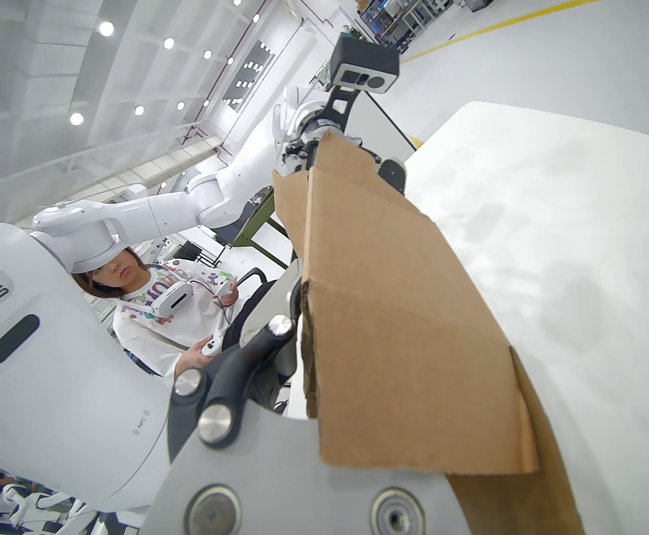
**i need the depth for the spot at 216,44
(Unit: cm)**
Looking through the camera, the spot at 216,44 is about 533.2 centimetres away.

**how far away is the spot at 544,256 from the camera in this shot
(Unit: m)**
Relative to the camera, the spot at 544,256 sits at a depth of 0.235 metres.

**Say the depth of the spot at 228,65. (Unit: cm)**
The camera is separated from the spot at 228,65 by 597.2 centimetres.

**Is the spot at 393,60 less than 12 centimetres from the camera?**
no

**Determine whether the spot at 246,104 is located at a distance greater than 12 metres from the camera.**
no

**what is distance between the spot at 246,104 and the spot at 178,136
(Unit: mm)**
The direct distance between the spot at 246,104 and the spot at 178,136 works out to 2011 millimetres.

